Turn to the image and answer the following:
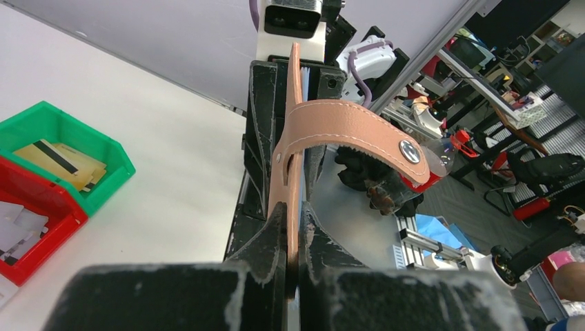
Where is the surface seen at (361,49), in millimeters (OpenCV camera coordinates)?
(106, -192, 491)

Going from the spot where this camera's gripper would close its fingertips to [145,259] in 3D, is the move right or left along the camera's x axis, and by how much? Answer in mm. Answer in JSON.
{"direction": "left", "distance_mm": 258}

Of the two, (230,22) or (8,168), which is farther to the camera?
(230,22)

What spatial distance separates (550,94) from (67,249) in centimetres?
486.3

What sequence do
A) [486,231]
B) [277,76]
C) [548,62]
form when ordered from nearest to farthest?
[277,76] → [486,231] → [548,62]

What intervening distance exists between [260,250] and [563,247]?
3.381 feet

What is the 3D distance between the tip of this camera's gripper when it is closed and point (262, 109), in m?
0.116

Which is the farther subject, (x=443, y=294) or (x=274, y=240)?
(x=274, y=240)

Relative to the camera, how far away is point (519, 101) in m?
2.858

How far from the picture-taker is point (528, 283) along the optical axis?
2917 millimetres

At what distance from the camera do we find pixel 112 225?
51.3cm

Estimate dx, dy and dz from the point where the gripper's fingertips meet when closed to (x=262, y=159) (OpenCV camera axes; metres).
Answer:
(-0.026, -0.024, 0.087)

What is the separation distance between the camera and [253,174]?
10.88 inches

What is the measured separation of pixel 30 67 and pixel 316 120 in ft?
2.583

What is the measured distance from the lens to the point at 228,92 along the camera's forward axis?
0.908 meters

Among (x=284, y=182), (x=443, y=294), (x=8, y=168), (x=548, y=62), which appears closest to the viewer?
(x=443, y=294)

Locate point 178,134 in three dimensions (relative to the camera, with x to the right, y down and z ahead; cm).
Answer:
(-28.3, -7.5, 70.8)

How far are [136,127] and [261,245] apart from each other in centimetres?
67.8

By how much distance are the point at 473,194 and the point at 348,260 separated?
3874mm

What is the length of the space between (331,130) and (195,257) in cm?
52.9

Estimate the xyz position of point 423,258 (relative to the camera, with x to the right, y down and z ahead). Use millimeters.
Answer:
(377, 277, 890)

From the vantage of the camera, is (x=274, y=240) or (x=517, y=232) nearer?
(x=274, y=240)

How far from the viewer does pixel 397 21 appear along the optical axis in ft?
2.417

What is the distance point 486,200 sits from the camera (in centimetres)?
347.5

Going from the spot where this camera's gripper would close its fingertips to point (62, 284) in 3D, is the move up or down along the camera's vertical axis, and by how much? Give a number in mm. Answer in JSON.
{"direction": "down", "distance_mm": 154}

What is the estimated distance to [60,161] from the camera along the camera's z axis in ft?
1.692

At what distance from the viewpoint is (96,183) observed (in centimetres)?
53.5
